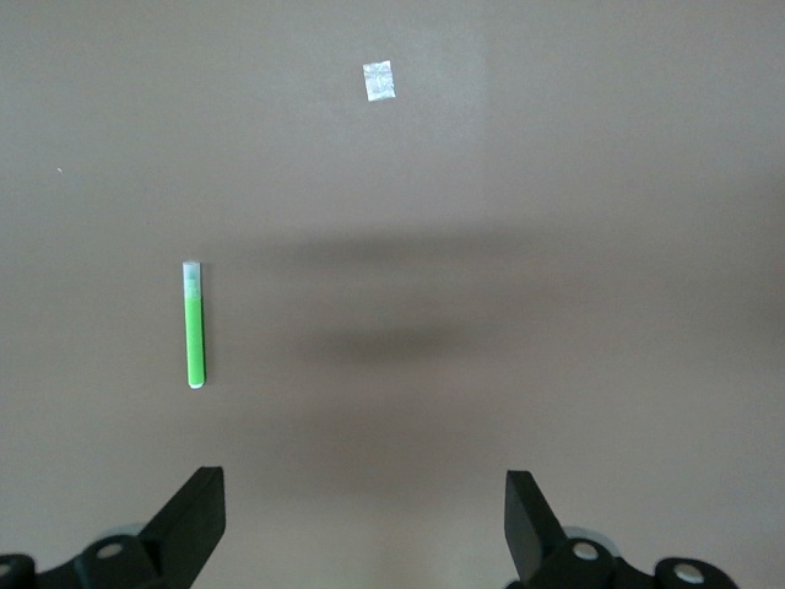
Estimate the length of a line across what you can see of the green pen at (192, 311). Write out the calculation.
True size ≈ 13.3 cm
Edge pixels: (191, 261), (196, 388)
Size in pixels = √((196 − 191)² + (388 − 261)²) = 127 px
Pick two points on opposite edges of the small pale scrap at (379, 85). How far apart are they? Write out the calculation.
True size ≈ 3.0 cm
Edge pixels: (376, 63), (381, 99)
Size in pixels = √((381 − 376)² + (99 − 63)²) = 36 px
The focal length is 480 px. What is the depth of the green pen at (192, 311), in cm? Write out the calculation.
Distance = focal length × true size ÷ size in pixels = 480 × 13.3 ÷ 127 = 50.3 cm
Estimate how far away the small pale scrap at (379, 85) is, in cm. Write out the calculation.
Distance = focal length × true size ÷ size in pixels = 480 × 3.0 ÷ 36 = 40.0 cm
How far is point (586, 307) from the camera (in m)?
0.464
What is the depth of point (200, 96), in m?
0.410
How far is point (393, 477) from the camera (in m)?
0.527
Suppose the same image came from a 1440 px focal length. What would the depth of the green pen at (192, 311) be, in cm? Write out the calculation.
Distance = focal length × true size ÷ size in pixels = 1440 × 13.3 ÷ 127 = 150.8 cm
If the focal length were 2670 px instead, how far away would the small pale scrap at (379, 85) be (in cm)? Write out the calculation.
Distance = focal length × true size ÷ size in pixels = 2670 × 3.0 ÷ 36 = 222.5 cm
